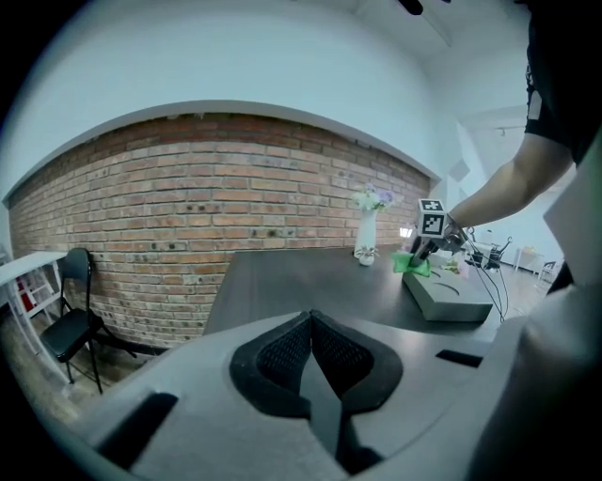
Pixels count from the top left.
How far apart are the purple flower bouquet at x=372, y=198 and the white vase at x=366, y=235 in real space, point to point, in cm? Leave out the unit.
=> 16.7
